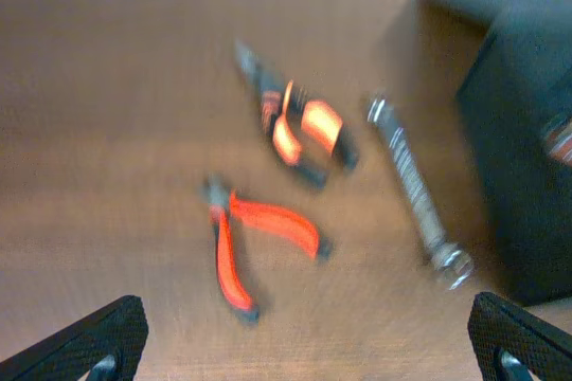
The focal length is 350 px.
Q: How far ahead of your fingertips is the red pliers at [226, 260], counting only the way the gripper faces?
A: about 114 mm
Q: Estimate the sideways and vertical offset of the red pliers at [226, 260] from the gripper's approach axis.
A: left 55 mm; down 70 mm
